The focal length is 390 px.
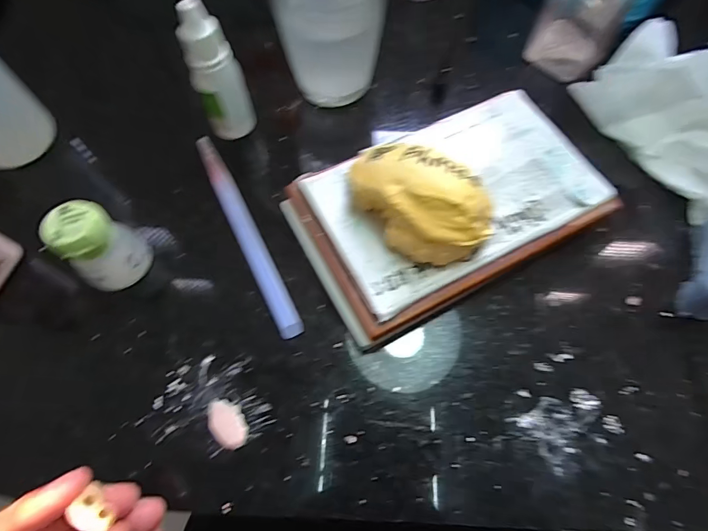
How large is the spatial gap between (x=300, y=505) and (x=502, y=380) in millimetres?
110

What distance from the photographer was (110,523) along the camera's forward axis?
5.42 inches

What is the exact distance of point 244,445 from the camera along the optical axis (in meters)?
0.176

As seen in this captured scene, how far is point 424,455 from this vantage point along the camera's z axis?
0.175 metres

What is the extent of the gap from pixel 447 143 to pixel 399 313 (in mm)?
101

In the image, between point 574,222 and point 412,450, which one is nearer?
point 412,450

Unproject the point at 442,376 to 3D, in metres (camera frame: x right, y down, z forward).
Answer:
(0.043, 0.055, 0.190)

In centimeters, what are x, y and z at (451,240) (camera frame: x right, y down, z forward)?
(4.2, -1.0, 17.2)

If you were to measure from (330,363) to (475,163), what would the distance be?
131mm

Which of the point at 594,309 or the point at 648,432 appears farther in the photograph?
the point at 594,309

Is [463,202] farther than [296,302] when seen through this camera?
No

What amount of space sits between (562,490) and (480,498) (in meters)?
0.036

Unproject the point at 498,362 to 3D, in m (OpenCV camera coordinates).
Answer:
(0.072, 0.049, 0.193)

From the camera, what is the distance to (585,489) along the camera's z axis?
16.8 centimetres

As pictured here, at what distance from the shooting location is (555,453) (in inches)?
6.87

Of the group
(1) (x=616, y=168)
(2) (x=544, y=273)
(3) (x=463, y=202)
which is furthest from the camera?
(1) (x=616, y=168)

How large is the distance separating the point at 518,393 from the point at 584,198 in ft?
0.352

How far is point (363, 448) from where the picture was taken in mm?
176

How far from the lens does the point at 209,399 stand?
186mm

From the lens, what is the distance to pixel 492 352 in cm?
19.5

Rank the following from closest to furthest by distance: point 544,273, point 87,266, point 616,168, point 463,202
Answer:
point 463,202 → point 87,266 → point 544,273 → point 616,168

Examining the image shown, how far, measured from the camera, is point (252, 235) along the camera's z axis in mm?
219

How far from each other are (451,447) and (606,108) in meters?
0.217
